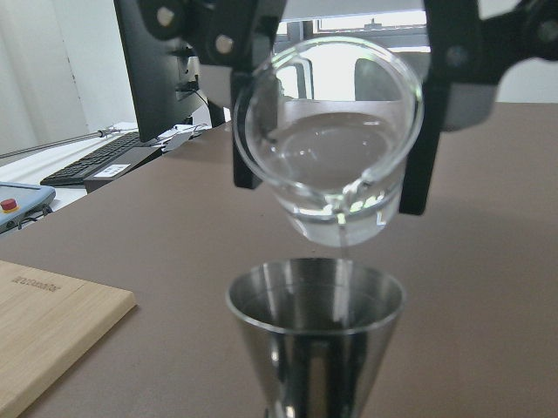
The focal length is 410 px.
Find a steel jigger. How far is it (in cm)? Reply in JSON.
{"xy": [316, 340], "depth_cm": 9.6}
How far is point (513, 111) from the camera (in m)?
1.007
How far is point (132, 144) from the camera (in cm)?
122.0
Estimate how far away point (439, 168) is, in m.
0.713
